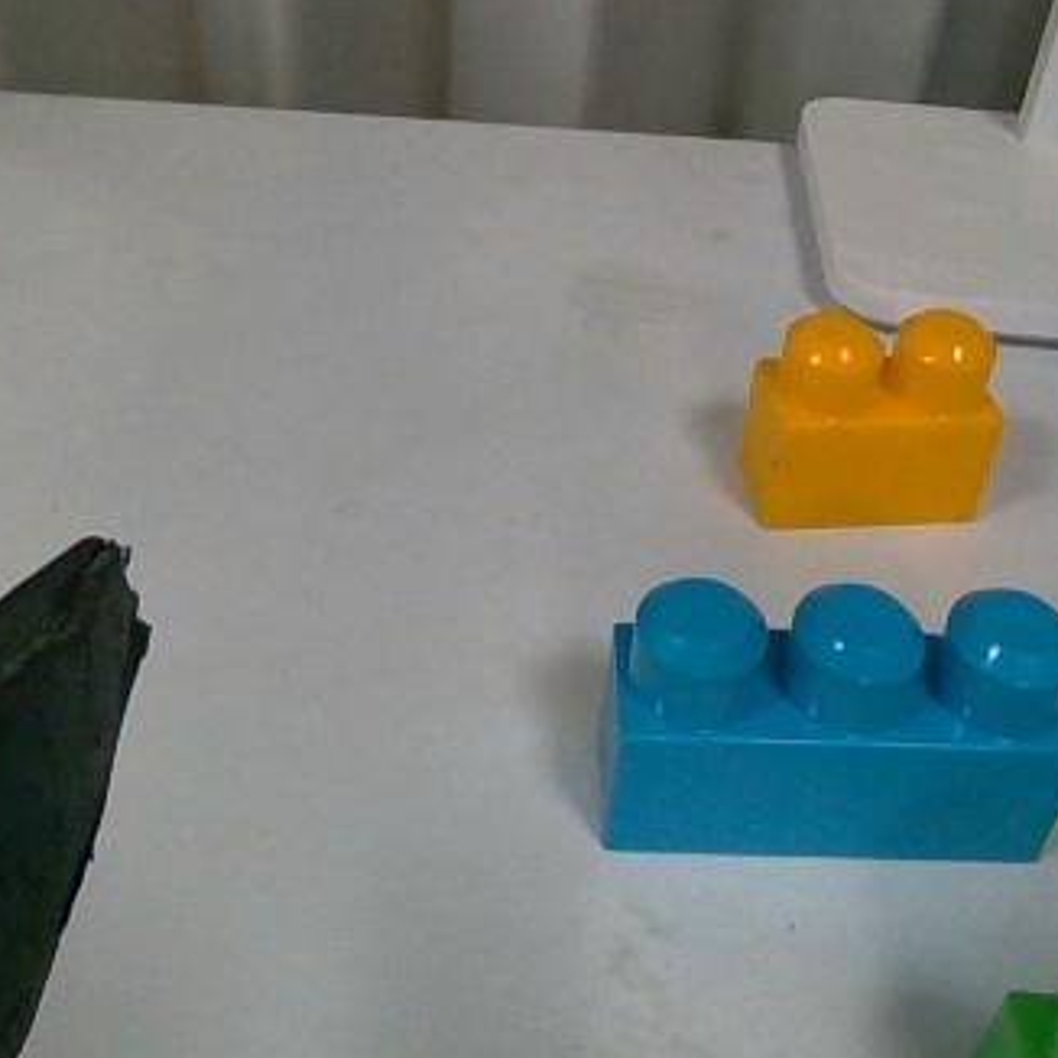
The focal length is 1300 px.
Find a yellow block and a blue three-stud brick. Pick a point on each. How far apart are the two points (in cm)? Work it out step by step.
Yellow block: pixel (864, 436), depth: about 35.4 cm
Blue three-stud brick: pixel (835, 735), depth: about 25.9 cm
Difference across the image: about 6.1 cm
Depth difference = 35.4 - 25.9 = 9.5 cm
Distance = sqrt(difference across the image^2 + depth difference^2) = sqrt(6.1^2 + 9.5^2) = 11.3 cm
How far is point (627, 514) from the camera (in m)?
0.375
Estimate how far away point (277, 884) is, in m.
0.272
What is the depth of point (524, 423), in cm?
40.9
